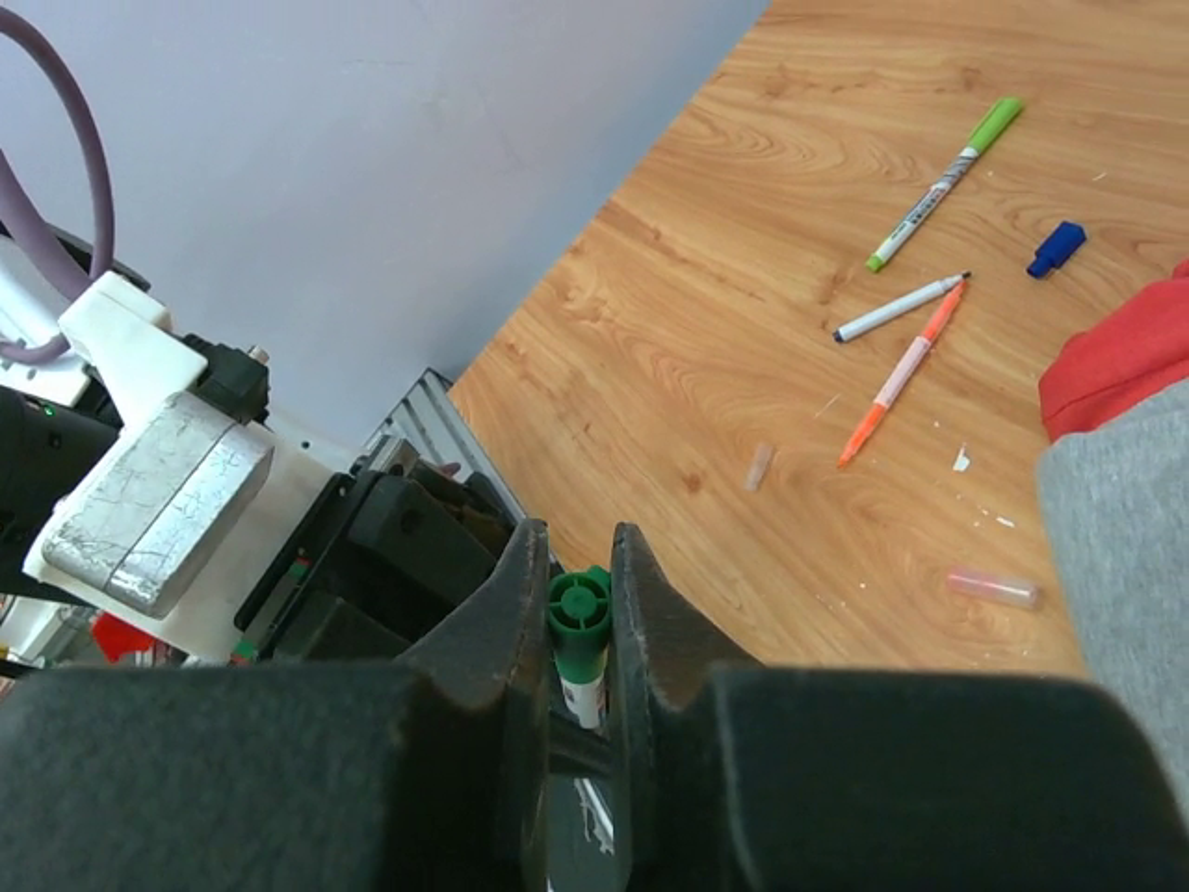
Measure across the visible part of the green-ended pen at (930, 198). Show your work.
Physical span ~ 14.2 cm
Endpoints: (871, 271), (1014, 99)
Span in pixels = sqrt((1014 - 871)**2 + (271 - 99)**2) = 224 px
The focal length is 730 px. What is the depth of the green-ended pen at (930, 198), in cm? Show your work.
Distance = focal length * physical span / span in pixels = 730 * 14.2 / 224 = 46.3 cm
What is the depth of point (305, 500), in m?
0.197
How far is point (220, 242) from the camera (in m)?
0.666
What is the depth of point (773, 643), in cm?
41.4
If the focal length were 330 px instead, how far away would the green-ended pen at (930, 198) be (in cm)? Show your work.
Distance = focal length * physical span / span in pixels = 330 * 14.2 / 224 = 20.9 cm
